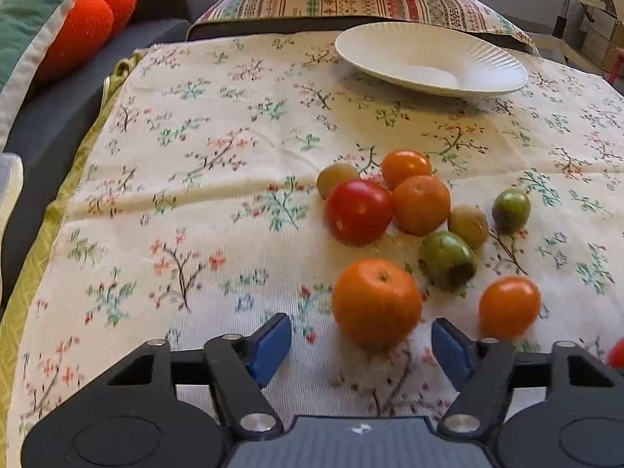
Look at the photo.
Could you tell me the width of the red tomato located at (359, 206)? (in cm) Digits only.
4

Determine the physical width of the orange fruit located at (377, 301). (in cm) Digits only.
4

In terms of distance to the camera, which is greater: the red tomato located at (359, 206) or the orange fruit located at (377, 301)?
red tomato

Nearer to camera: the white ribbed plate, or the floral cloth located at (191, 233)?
floral cloth

